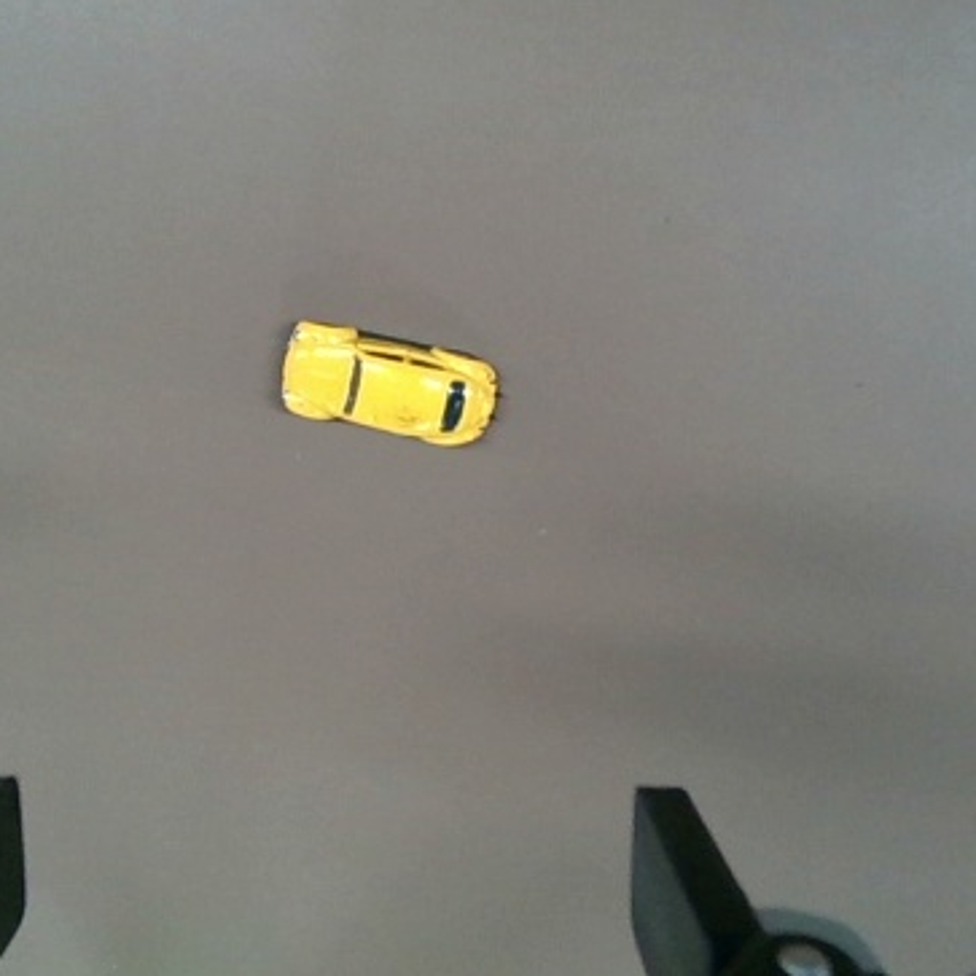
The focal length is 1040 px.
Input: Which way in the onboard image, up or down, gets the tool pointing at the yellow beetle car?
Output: up
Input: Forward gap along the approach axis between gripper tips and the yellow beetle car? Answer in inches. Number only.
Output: 13.5
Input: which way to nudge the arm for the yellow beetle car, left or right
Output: right
